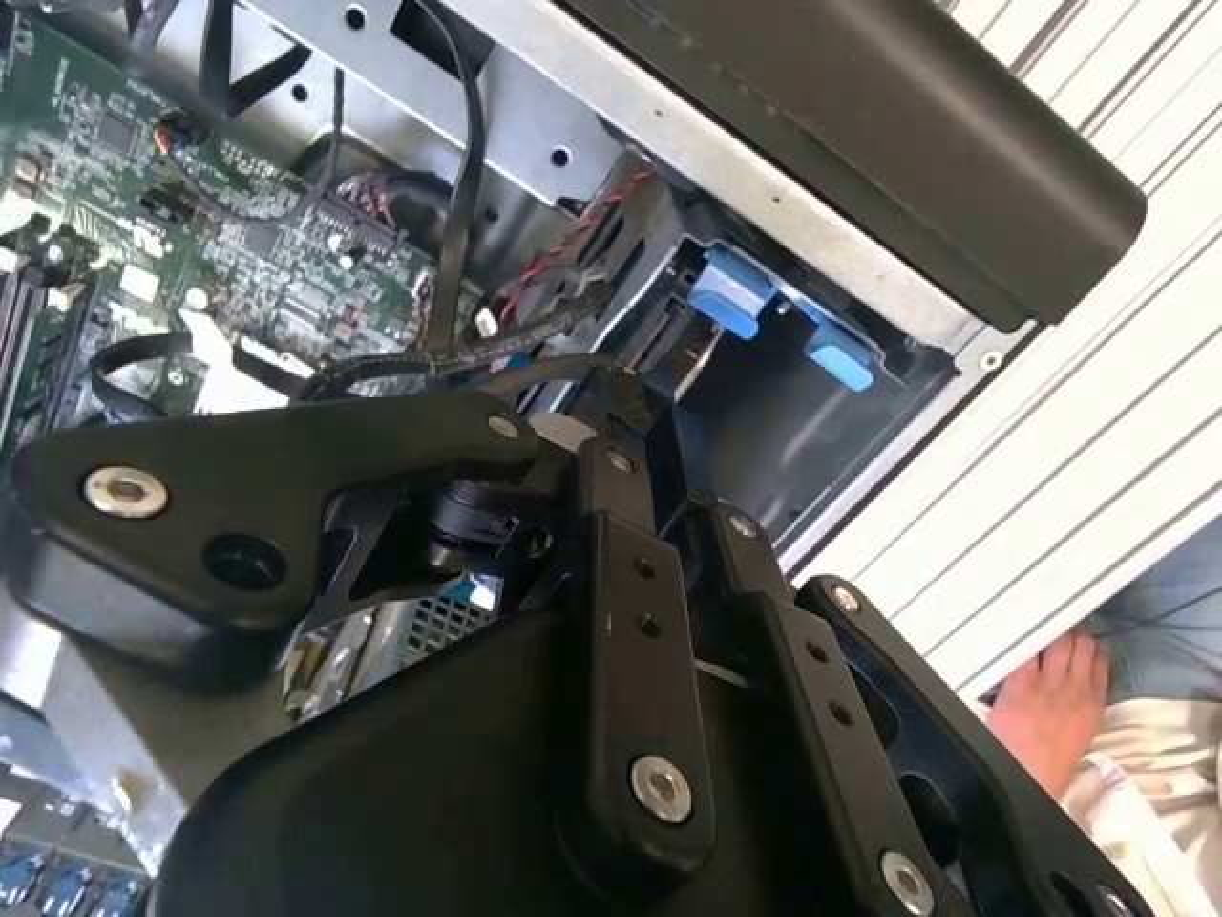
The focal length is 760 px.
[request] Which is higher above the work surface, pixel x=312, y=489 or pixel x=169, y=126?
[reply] It's pixel x=312, y=489.
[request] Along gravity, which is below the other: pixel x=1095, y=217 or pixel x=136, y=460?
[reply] Pixel x=1095, y=217 is lower.
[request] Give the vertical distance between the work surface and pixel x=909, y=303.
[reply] It's 6.6 inches up.
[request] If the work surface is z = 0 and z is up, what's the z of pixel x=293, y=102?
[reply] It's 0.0 inches up.
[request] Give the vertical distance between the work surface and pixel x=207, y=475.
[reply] Its height is 9.9 inches.
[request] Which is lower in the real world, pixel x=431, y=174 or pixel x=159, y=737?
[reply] It's pixel x=431, y=174.
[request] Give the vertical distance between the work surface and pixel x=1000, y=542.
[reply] It's 0.0 inches up.
